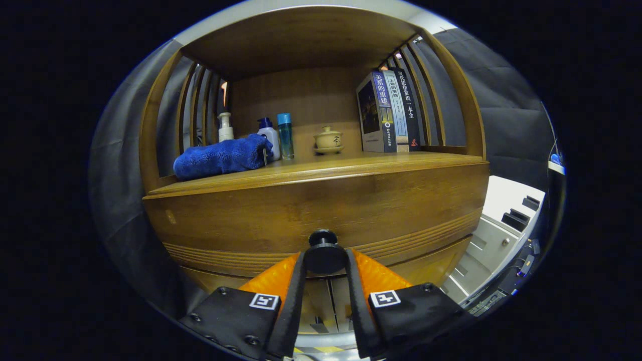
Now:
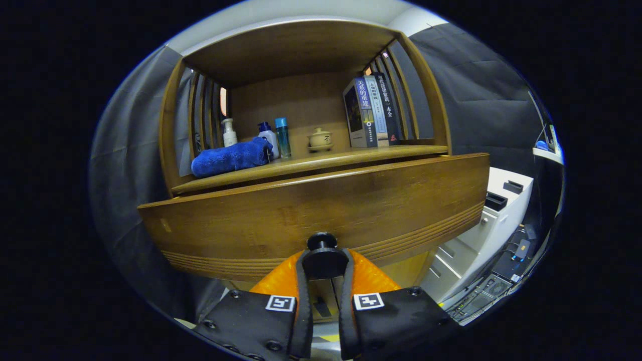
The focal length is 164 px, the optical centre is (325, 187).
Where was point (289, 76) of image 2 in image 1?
[297, 69]
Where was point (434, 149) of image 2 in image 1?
[469, 160]
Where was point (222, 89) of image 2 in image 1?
[223, 81]
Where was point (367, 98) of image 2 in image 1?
[386, 94]
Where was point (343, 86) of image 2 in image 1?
[357, 82]
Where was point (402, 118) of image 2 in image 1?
[425, 121]
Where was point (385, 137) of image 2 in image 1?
[405, 141]
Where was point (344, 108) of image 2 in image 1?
[357, 106]
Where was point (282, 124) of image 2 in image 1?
[285, 121]
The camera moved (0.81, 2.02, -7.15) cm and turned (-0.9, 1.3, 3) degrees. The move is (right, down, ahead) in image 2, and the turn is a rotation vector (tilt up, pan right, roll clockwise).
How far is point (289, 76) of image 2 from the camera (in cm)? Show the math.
Same point in image 1: (297, 69)
Lens distortion: too large to triangulate
Estimated depth ≈ 48.5 cm
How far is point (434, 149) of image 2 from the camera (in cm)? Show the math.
Same point in image 1: (469, 160)
Lens distortion: too large to triangulate
Estimated depth ≈ 24.5 cm
